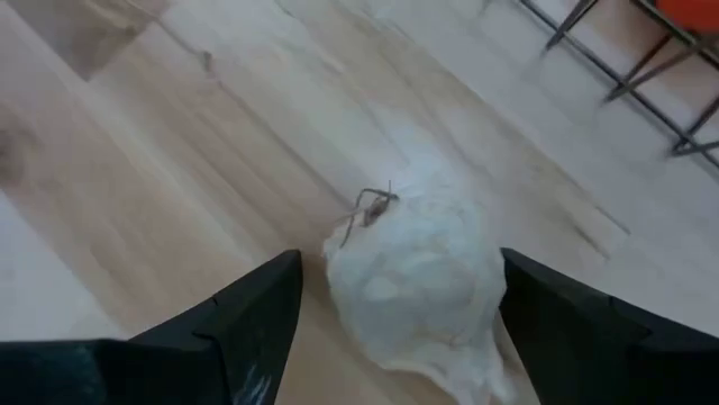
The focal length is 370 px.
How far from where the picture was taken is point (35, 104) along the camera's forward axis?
0.12 m

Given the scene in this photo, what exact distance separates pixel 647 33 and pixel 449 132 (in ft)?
0.24

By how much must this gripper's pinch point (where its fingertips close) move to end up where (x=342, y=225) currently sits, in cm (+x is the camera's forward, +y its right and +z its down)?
(0.3, -1.7, -1.2)

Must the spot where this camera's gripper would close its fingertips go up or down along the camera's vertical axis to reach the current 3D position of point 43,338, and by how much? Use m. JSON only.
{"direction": "down", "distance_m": 0.024}

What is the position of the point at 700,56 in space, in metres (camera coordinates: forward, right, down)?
(0.118, 0.110, -0.048)

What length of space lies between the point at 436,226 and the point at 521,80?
69 millimetres

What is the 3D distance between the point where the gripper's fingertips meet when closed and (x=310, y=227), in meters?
0.03

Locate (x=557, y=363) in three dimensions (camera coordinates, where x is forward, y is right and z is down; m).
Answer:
(0.076, 0.041, 0.033)

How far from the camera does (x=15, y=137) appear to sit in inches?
4.88

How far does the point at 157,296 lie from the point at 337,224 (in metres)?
0.06

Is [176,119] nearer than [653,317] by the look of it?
No

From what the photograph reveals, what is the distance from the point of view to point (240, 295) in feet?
0.25

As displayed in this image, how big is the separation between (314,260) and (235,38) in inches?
3.19

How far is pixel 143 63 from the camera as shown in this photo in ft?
0.41

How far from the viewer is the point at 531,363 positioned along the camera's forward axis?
86 millimetres

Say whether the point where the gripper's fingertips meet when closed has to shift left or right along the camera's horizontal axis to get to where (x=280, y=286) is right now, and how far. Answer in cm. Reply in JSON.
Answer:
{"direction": "left", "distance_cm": 3.0}

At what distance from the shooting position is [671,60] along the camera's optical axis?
0.384 ft

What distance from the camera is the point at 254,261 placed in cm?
11.5

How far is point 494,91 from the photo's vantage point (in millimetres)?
119

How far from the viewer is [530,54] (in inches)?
4.74

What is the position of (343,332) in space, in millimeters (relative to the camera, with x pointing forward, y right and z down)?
(111, -6, 39)

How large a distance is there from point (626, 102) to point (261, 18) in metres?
0.12

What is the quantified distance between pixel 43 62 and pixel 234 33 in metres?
0.07

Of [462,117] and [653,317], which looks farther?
[462,117]

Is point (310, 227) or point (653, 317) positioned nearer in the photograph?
point (653, 317)
